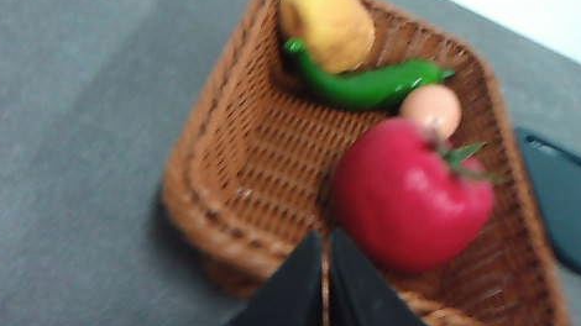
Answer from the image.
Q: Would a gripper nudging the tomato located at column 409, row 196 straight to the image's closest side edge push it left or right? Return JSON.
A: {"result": "right"}
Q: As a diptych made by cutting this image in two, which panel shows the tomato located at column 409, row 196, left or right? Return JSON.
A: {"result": "right"}
